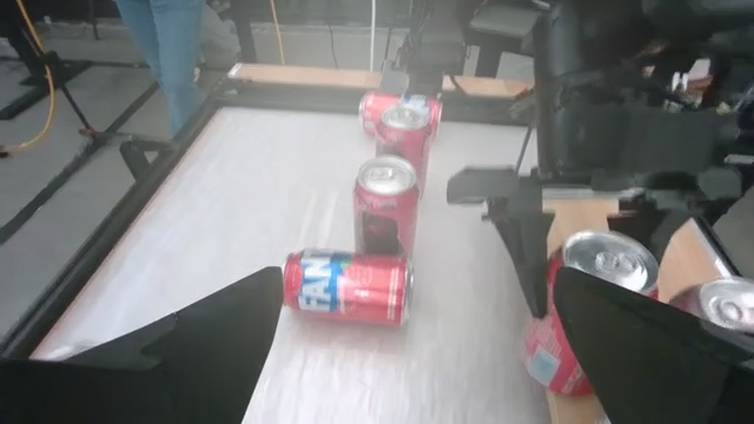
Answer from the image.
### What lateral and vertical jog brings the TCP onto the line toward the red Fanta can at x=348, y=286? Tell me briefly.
Approximately 4.0 centimetres to the left and 12.2 centimetres down.

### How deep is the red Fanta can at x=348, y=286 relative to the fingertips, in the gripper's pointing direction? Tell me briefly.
20.5 centimetres forward.

